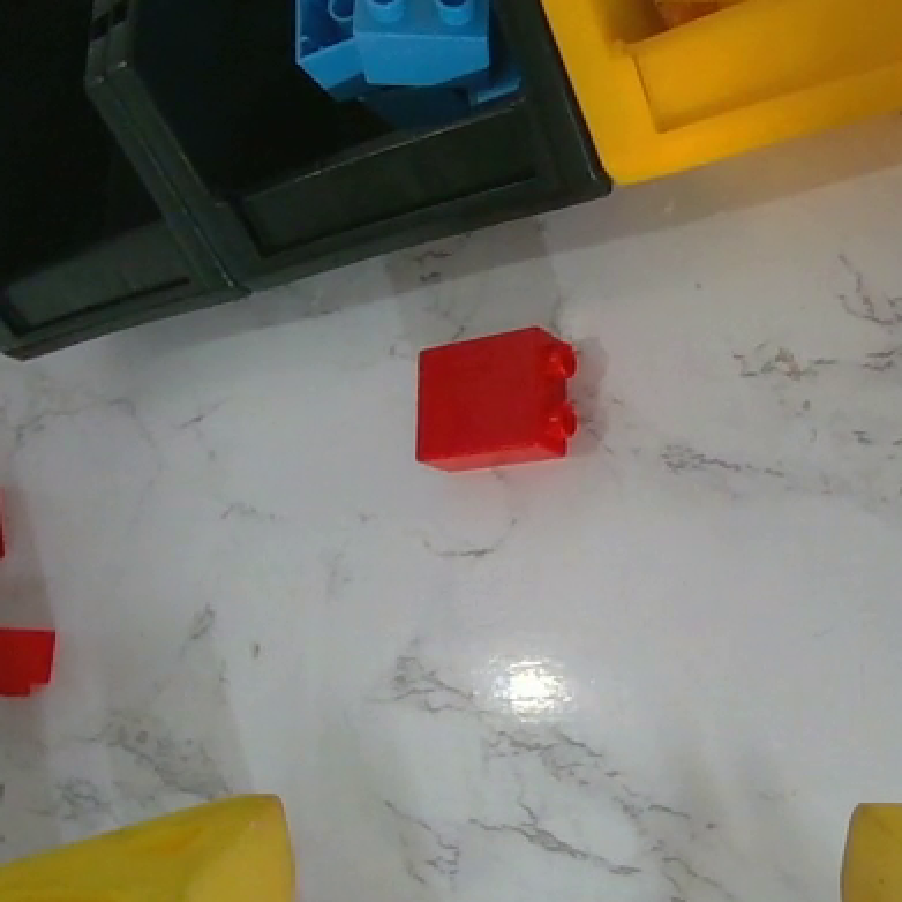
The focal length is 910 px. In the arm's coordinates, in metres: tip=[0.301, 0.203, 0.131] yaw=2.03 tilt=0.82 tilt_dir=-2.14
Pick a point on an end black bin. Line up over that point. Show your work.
End black bin: at (1, 176)
Going straight down, the gripper lands at: (838, 786)
Offset right in the image: about -0.262 m
Offset up in the image: about 0.197 m
Image right, in the arm's axes = (cos(yaw), sin(yaw)) = (cos(2.03), sin(2.03)) = (-0.443, 0.896)
Image up, in the arm's axes = (-sin(yaw), cos(yaw)) = (-0.896, -0.443)
Move = offset right * image right + offset up * image up = -0.262 * (-0.443, 0.896) + 0.197 * (-0.896, -0.443) = (-0.060, -0.322) m
Goal = tip + move = (0.301, 0.203) + (-0.060, -0.322) = (0.241, -0.119) m
Length of the move = sqrt((-0.060)^2 + (-0.322)^2) = 0.328 m
Lined up to begin with (within 0.02 m)? 0.328 >= 0.02, so no
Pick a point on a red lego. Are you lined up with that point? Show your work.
Red lego: at (494, 395)
Going straight down, the gripper lands at: (838, 786)
Offset right in the image: about -0.077 m
Offset up in the image: about 0.095 m
Image right, in the arm's axes = (cos(yaw), sin(yaw)) = (cos(2.03), sin(2.03)) = (-0.443, 0.896)
Image up, in the arm's axes = (-sin(yaw), cos(yaw)) = (-0.896, -0.443)
Move = offset right * image right + offset up * image up = -0.077 * (-0.443, 0.896) + 0.095 * (-0.896, -0.443) = (-0.051, -0.111) m
Goal = tip + move = (0.301, 0.203) + (-0.051, -0.111) = (0.250, 0.092) m
Length of the move = sqrt((-0.051)^2 + (-0.111)^2) = 0.122 m
Lined up (within 0.02 m)? 0.122 >= 0.02, so no
